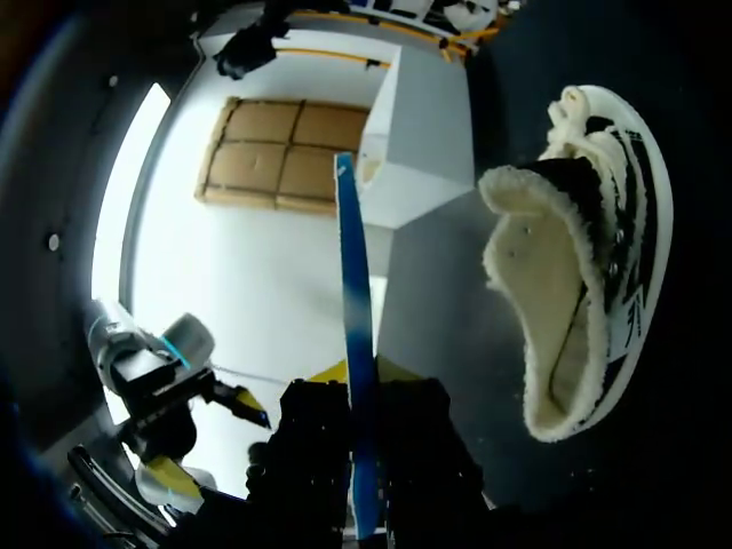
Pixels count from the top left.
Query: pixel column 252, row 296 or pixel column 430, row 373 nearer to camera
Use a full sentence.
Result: Between pixel column 252, row 296 and pixel column 430, row 373, the one closer to the camera is pixel column 430, row 373.
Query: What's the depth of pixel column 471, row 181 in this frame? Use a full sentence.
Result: The camera is separated from pixel column 471, row 181 by 32.4 centimetres.
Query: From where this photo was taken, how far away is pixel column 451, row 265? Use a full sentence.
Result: Looking through the camera, pixel column 451, row 265 is about 37.0 centimetres away.
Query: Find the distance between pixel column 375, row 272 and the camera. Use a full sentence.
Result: The camera is separated from pixel column 375, row 272 by 155.1 centimetres.
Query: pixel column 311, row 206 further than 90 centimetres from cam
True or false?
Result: True
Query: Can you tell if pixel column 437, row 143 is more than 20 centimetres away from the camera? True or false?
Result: True
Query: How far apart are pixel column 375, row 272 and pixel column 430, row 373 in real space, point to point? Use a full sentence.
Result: Pixel column 375, row 272 and pixel column 430, row 373 sit about 118.6 centimetres from each other.
